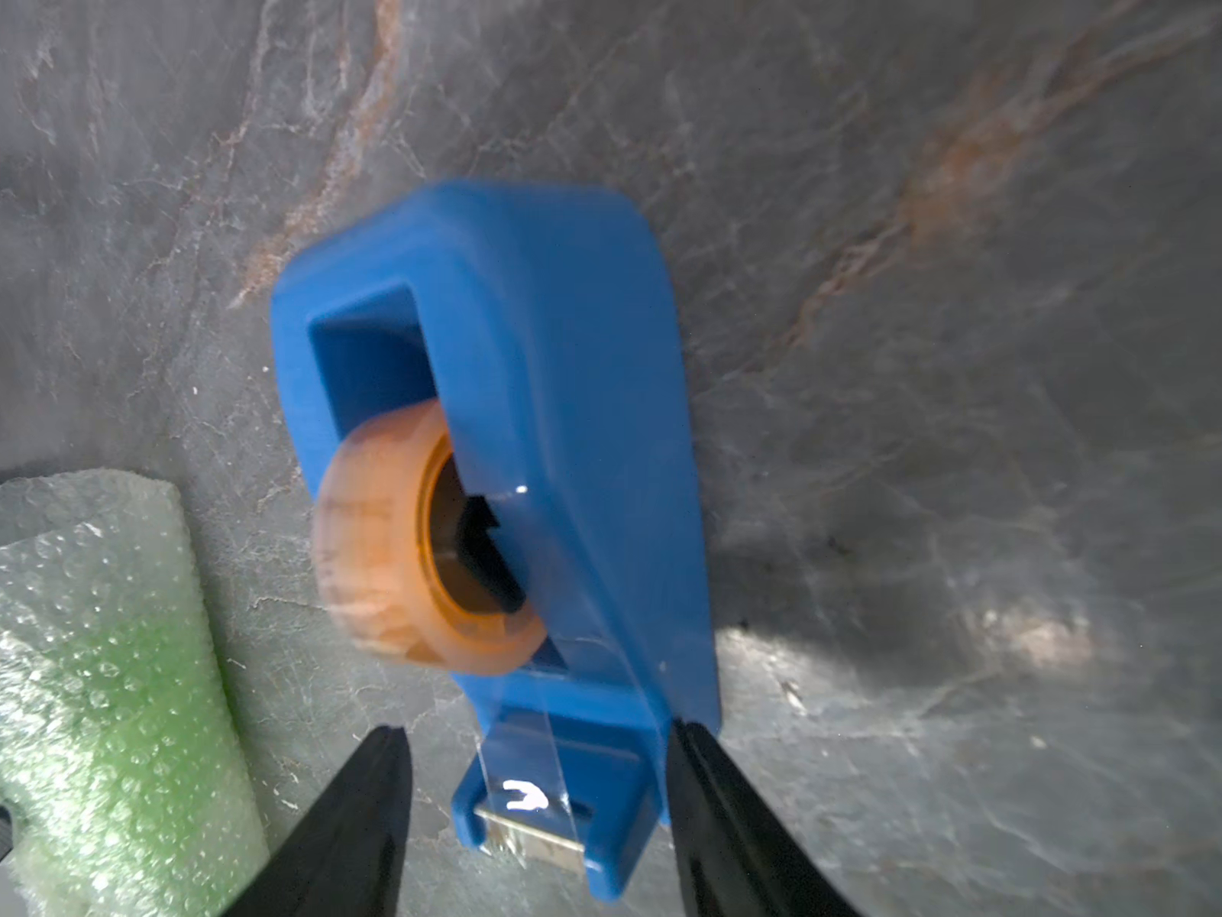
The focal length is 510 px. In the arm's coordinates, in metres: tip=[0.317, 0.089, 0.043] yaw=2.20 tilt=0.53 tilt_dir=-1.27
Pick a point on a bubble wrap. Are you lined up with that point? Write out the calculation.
Bubble wrap: at (13, 628)
Going straight down, the gripper lands at: (615, 633)
Offset right in the image ≈ -0.200 m
Offset up in the image ≈ -0.032 m
Image right, in the arm's axes = (cos(yaw), sin(yaw)) = (cos(2.20), sin(2.20)) = (-0.589, 0.808)
Image up, in the arm's axes = (-sin(yaw), cos(yaw)) = (-0.808, -0.589)
Move = offset right * image right + offset up * image up = -0.200 * (-0.589, 0.808) + (-0.032) * (-0.808, -0.589) = (0.144, -0.143) m
Target = tip + move = (0.317, 0.089) + (0.144, -0.143) = (0.461, -0.054) m
Length of the move = sqrt(0.144^2 + (-0.143)^2) = 0.203 m
Lined up (within 0.02 m)? 0.203 >= 0.02, so no
